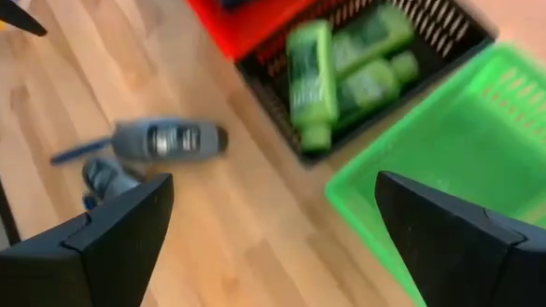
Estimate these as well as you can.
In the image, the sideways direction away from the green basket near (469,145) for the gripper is left.
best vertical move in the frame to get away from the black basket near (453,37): down
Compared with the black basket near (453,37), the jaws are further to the left in the image.
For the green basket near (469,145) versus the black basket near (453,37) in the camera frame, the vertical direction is down.
